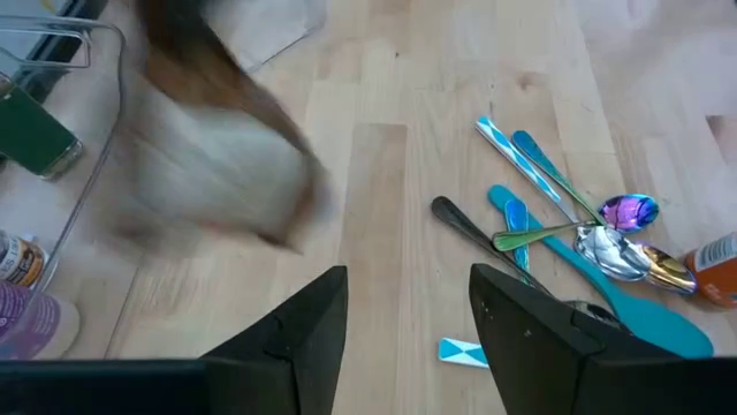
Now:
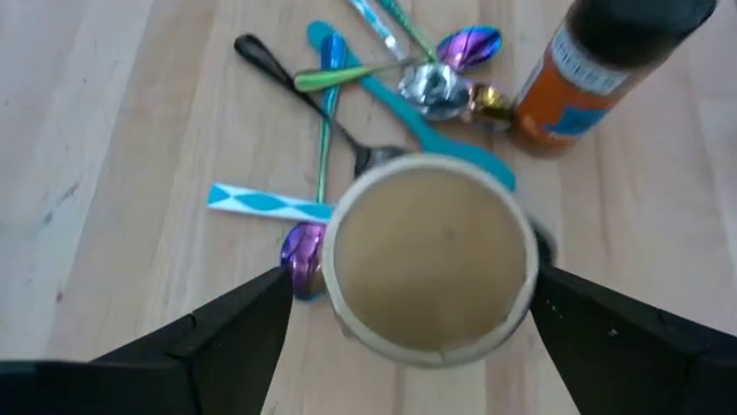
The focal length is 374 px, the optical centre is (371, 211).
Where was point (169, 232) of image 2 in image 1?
[403, 382]
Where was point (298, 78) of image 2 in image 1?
[496, 240]
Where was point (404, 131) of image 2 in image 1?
[589, 287]
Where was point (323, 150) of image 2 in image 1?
hidden
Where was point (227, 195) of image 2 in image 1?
[460, 350]
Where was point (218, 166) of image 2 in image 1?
[434, 318]
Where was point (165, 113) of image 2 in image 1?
[378, 266]
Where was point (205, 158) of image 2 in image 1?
[422, 310]
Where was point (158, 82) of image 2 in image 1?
[367, 236]
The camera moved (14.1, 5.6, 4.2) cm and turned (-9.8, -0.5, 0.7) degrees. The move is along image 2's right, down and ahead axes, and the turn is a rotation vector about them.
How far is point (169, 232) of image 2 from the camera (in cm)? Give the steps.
Same point in image 1: (403, 382)
Lens distortion: small
Corrected for the turn = (403, 382) rotated by (9.8, 0.5, -0.7) degrees = (406, 309)
Shift in x = 406 − 169 = 237 px
Pixels from centre = 406 − 371 = 35 px
Depth = (focal length × move right − pixels from centre × move ahead) ÷ shift = (374 × 14.1 − 35 × 4.2) ÷ 237 = (5273.4 − 147) ÷ 237 = 5126.4 ÷ 237 = 21.6 cm
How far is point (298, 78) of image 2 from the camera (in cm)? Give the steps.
Same point in image 1: (496, 240)
Lens distortion: small
Corrected for the turn = (496, 240) rotated by (9.8, 0.5, -0.7) degrees = (500, 174)
Shift in x = 500 − 298 = 202 px
Pixels from centre = 500 − 371 = 129 px
Depth = (focal length × move right − pixels from centre × move ahead) ÷ shift = (374 × 14.1 − 129 × 4.2) ÷ 202 = (5273.4 − 541.8) ÷ 202 = 4731.6 ÷ 202 = 23.4 cm
